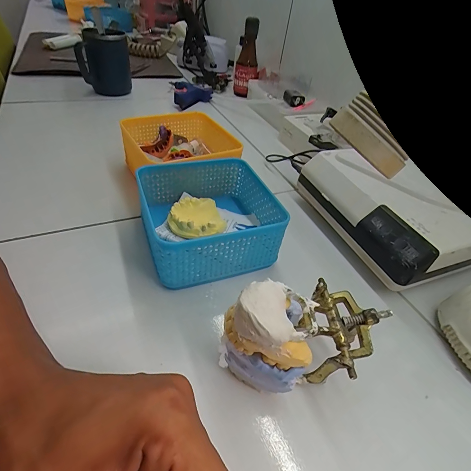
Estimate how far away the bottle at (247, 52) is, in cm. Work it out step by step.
Opposite edges: (250, 16), (245, 97)
Real size: about 19.7 cm
Size in the image = sqrt((250 - 245)^2 + (97 - 16)^2) = 81 px
Focal length: about 290 px
Depth = focal length * real size / size in the image = 290 * 19.7 / 81 = 70.5 cm
